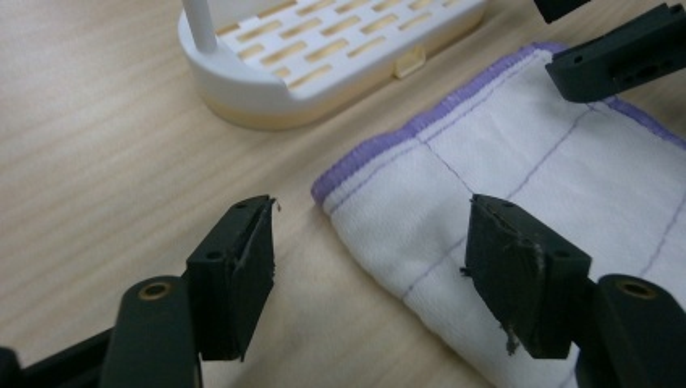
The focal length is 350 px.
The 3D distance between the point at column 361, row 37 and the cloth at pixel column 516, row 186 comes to 0.089 metres.
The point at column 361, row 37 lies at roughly 0.153 metres from the camera.
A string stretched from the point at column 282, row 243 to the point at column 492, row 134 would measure 0.093 metres.
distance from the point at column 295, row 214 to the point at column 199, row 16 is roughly 0.071 metres
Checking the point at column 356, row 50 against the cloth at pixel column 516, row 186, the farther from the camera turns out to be the point at column 356, row 50.
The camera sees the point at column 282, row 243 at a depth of 0.118 metres.
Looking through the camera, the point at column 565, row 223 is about 0.124 metres away.
